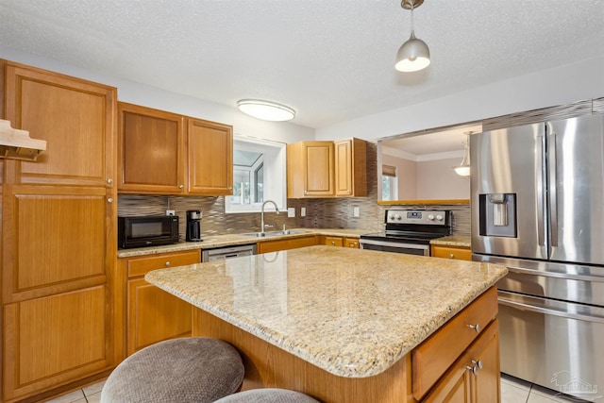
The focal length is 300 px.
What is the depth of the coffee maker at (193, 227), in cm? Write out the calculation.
Endpoints: (194, 209), (193, 241)
Actual size ≈ 31.3 cm
Size in the image = √((194 - 193)² + (241 - 209)²) = 32 px
Depth = focal length × actual size / size in the image = 300 × 31.3 / 32 = 293.4 cm
